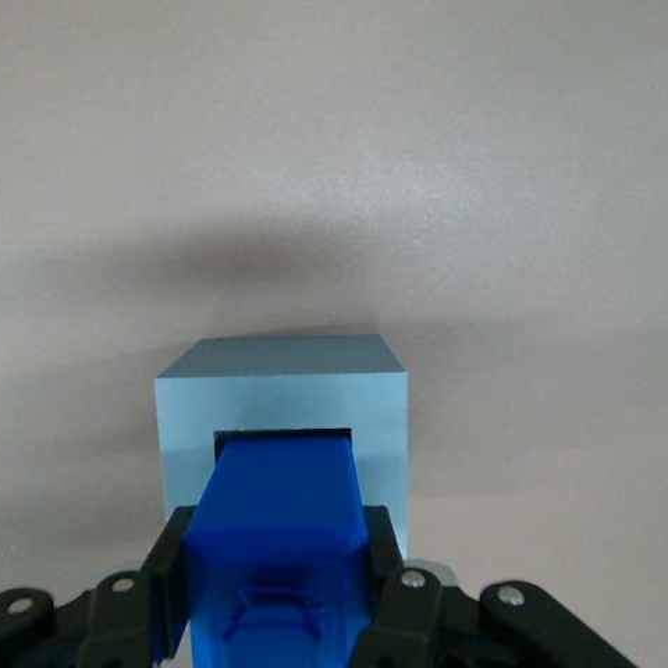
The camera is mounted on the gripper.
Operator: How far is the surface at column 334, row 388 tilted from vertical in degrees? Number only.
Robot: 87
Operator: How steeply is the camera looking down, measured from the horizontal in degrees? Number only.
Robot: 81
